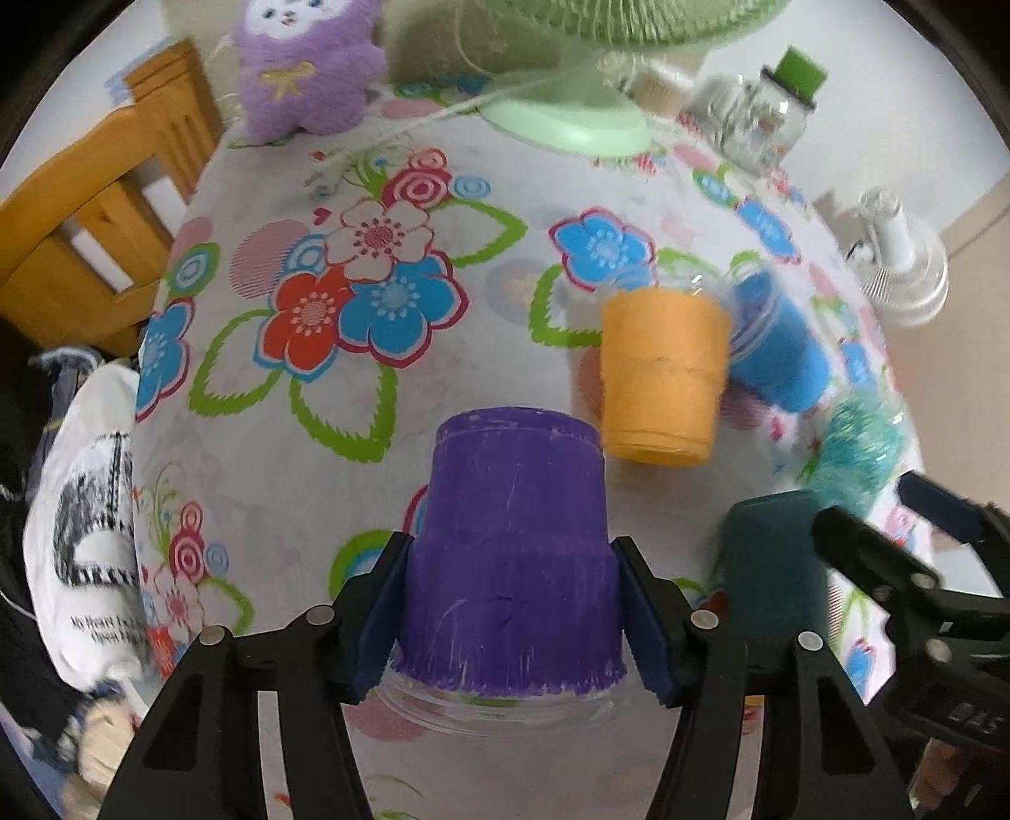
purple cup visible? Write 1 for yes and 0 for no.
Answer: 1
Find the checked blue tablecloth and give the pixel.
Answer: I can't find the checked blue tablecloth in this picture.
Point to the floral tablecloth.
Answer: (284, 441)
